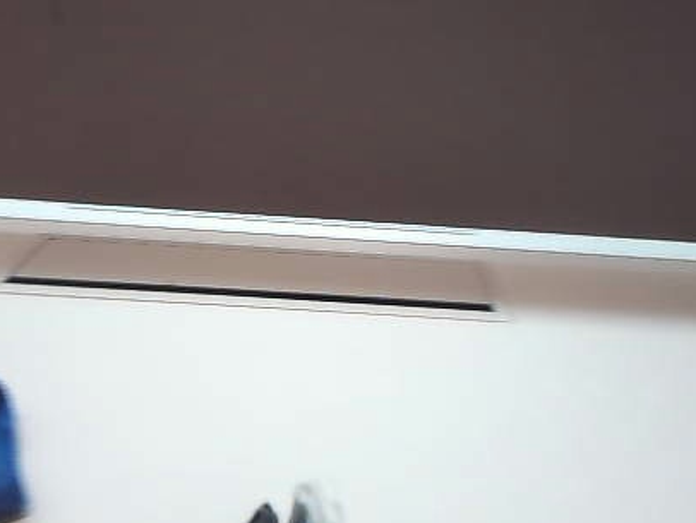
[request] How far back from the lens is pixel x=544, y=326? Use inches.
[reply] I'd say 23.1 inches.
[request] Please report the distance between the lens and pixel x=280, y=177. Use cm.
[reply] It's roughly 69.1 centimetres from the lens.
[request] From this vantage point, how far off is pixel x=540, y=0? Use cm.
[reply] Roughly 62.7 centimetres.
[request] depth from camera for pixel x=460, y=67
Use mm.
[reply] The camera is 650 millimetres from pixel x=460, y=67.
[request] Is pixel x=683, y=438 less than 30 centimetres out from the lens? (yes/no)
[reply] No.
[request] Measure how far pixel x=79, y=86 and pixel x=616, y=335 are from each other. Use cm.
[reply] roughly 47.9 centimetres
